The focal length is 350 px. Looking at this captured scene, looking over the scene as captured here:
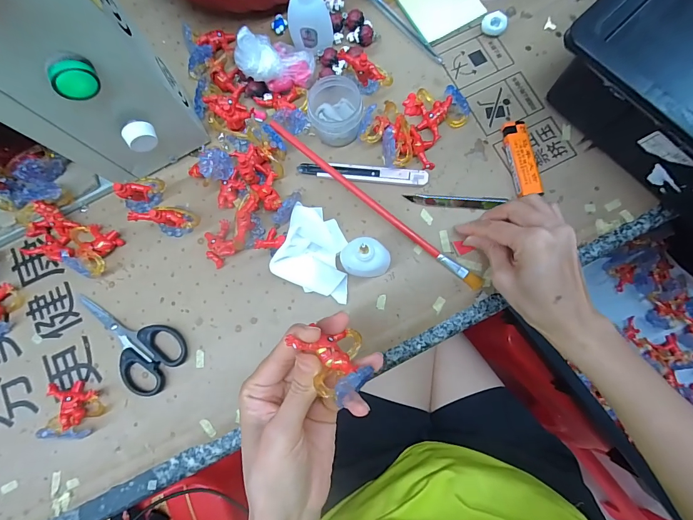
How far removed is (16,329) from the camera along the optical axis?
0.359 metres

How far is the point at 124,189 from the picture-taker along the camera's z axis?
0.332 meters

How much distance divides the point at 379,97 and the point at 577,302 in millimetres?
280

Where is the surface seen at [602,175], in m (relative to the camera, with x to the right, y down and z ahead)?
(0.259, -0.085, 0.355)

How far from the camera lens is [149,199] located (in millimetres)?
372

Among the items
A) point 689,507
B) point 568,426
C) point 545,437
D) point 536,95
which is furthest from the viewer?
point 568,426

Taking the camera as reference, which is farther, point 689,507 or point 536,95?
point 536,95

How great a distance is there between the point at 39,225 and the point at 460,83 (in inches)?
18.38

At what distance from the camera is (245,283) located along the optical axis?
0.355 m

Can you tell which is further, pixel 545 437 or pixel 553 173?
pixel 545 437

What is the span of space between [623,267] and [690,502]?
15.88 inches

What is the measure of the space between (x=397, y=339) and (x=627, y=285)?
0.488m

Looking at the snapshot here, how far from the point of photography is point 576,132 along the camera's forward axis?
364mm

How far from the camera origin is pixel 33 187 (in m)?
0.353

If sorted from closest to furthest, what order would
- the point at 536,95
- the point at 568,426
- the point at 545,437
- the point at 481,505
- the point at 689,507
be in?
the point at 689,507 < the point at 481,505 < the point at 536,95 < the point at 545,437 < the point at 568,426

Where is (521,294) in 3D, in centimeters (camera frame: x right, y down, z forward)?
(14.2, 2.8, 28.4)

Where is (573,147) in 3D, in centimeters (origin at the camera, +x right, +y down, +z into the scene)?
(23.5, -11.6, 36.3)

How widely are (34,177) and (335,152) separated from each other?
0.302 metres

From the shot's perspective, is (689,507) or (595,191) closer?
(689,507)

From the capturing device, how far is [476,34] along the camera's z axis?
0.395m

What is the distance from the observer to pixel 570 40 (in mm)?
284

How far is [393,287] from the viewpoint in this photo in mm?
345

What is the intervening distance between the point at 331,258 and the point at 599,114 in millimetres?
295
